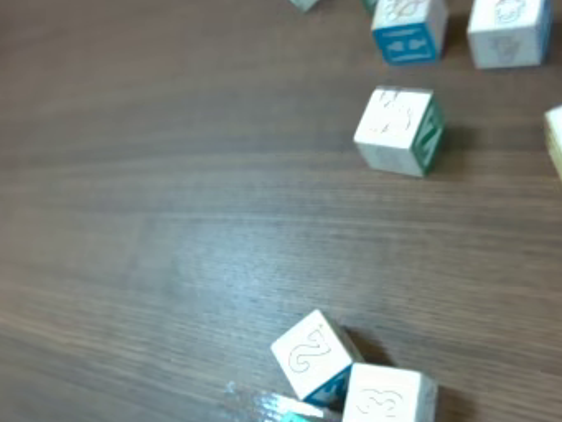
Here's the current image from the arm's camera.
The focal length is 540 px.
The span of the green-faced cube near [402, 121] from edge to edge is 4 centimeters.
